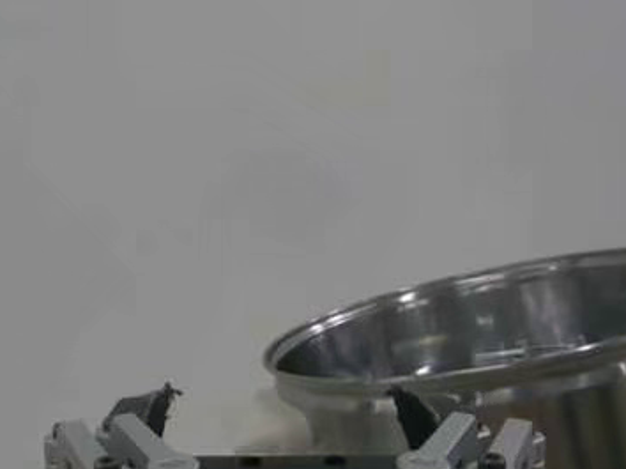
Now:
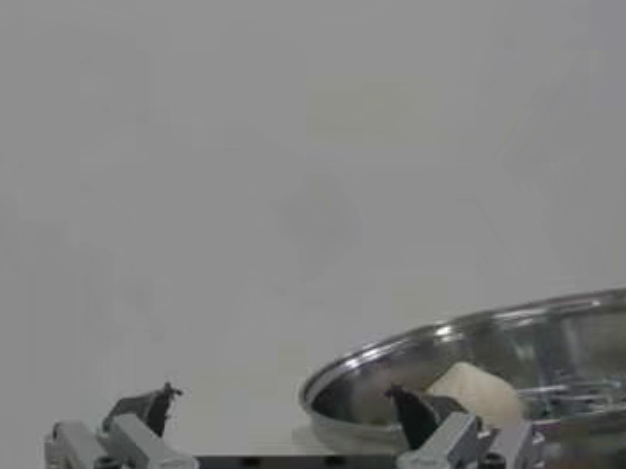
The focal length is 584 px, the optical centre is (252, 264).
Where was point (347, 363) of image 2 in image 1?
[312, 328]
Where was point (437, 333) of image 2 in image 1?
[401, 300]
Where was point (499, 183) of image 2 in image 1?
[464, 155]
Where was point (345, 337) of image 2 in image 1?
[313, 307]
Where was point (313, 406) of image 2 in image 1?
[278, 366]
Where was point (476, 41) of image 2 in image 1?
[442, 13]
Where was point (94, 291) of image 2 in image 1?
[61, 263]
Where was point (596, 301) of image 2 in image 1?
[553, 266]
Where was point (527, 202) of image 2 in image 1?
[491, 174]
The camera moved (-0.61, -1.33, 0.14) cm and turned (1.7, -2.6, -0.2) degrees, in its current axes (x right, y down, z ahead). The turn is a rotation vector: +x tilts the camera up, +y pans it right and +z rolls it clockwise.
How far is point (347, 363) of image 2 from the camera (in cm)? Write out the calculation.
In image 1: (312, 328)
Lens distortion: small
Without the rotation = (312, 328) rotated by (-1.7, 2.6, 0.2) degrees = (339, 346)
Parallax in y = 346 - 363 = -17 px
Pixels from centre = 346 - 264 = 82 px
Depth = (focal length * move down - pixels from centre * move ahead) / parallax = (584 * (-1.33) - 82 * 0.14) / (-17) = (-776.72 - 11.48) / (-17) = -788.2 / (-17) = 46.4 cm
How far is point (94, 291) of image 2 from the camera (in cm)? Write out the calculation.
In image 1: (61, 263)
Lens distortion: small
Without the rotation = (61, 263) rotated by (-1.7, 2.6, 0.2) degrees = (90, 280)
Parallax in y = 280 - 291 = -11 px
Pixels from centre = 280 - 264 = 16 px
Depth = (focal length * move down - pixels from centre * move ahead) / parallax = (584 * (-1.33) - 16 * 0.14) / (-11) = (-776.72 - 2.24) / (-11) = -778.96 / (-11) = 70.8 cm
